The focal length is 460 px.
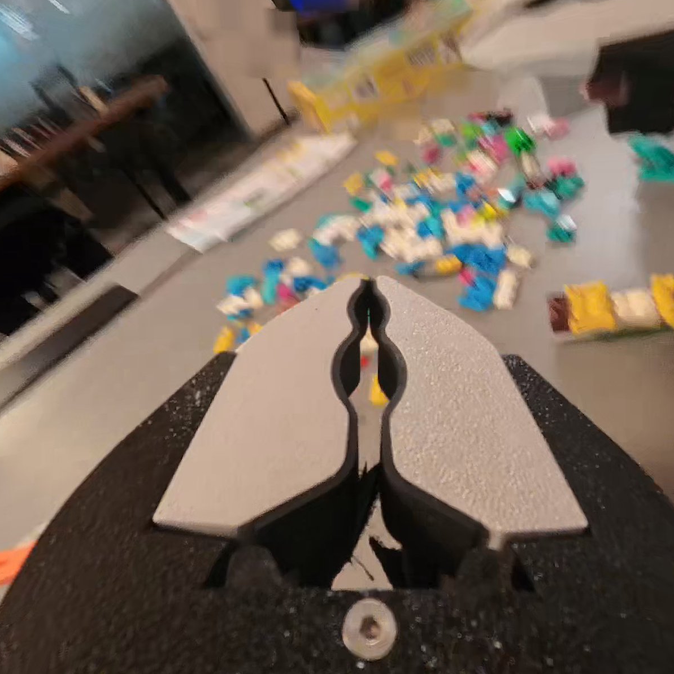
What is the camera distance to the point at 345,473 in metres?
0.07

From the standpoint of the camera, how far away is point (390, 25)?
0.62m

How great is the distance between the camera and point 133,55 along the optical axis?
3466 millimetres

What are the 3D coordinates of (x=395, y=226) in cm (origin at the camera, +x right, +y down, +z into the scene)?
(4.6, -8.5, 33.8)

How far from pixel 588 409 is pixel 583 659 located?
144 millimetres

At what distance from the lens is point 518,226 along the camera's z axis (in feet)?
0.89

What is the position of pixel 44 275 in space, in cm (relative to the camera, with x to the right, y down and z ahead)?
(-104.7, -23.3, 171.0)

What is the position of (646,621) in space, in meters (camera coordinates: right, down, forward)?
(0.037, 0.033, 0.054)

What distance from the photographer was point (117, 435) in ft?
1.02

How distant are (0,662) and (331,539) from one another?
1.68 inches

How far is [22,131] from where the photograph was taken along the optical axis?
4.760 ft

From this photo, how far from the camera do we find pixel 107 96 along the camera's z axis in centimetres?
340.1

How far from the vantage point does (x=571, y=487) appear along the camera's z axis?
6.8 centimetres

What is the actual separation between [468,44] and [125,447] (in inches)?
8.21

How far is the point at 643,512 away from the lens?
0.212 feet
